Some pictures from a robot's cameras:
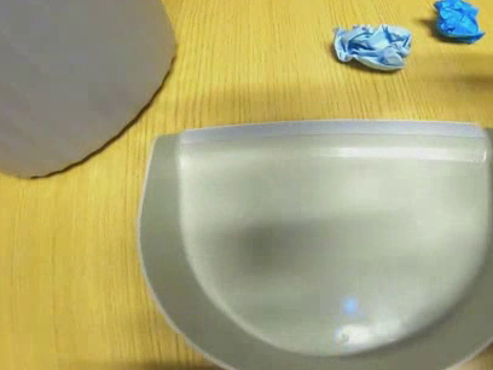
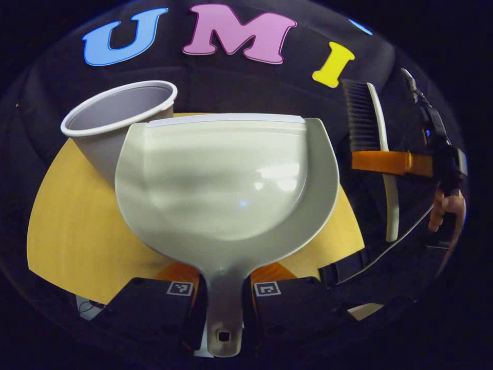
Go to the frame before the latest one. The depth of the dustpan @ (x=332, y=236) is 17 cm.
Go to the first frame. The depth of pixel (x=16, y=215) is 21 cm.
